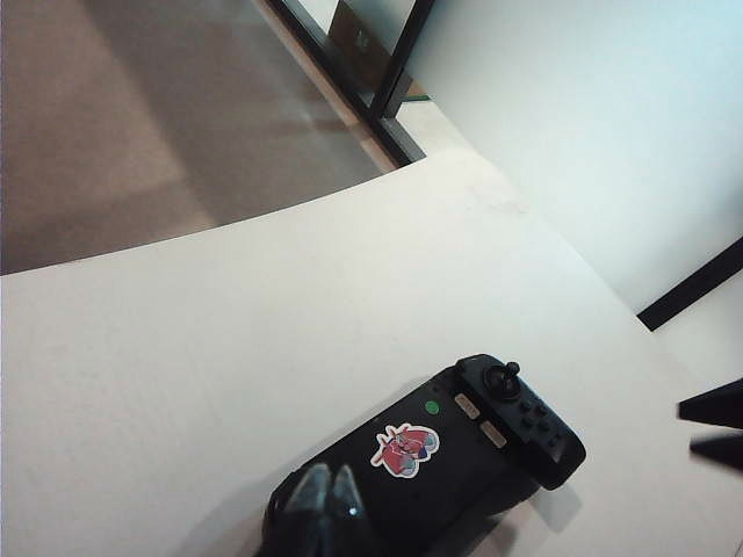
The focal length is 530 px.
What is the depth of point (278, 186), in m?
1.550
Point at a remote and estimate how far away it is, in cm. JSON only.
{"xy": [464, 464], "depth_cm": 34.4}
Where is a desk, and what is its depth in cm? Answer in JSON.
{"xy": [232, 347], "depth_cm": 37.1}
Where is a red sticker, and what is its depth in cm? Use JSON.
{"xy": [403, 447], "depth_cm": 33.6}
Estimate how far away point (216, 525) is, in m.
0.302
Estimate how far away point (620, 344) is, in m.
0.538
